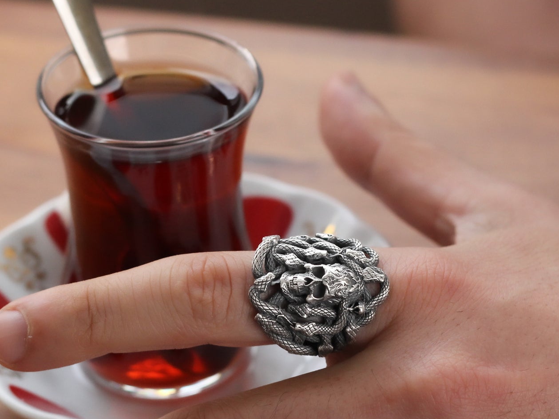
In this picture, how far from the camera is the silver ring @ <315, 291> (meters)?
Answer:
0.240 meters.
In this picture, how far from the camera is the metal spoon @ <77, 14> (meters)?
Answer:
0.280 meters.
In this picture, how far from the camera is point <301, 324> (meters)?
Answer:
0.241 meters.
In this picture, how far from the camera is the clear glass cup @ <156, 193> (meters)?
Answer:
0.270 meters.
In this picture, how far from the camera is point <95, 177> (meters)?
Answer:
0.272 meters.
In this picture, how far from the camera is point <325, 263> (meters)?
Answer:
0.247 meters.
